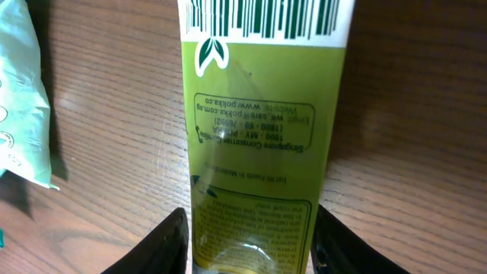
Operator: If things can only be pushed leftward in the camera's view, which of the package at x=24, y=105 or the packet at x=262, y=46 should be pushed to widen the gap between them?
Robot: The package.
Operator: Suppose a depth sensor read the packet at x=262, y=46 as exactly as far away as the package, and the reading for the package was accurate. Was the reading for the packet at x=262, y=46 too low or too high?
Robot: Too high.
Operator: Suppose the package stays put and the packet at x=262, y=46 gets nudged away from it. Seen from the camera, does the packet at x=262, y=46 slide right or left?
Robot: Right.
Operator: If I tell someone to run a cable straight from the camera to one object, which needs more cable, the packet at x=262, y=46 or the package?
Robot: The package.
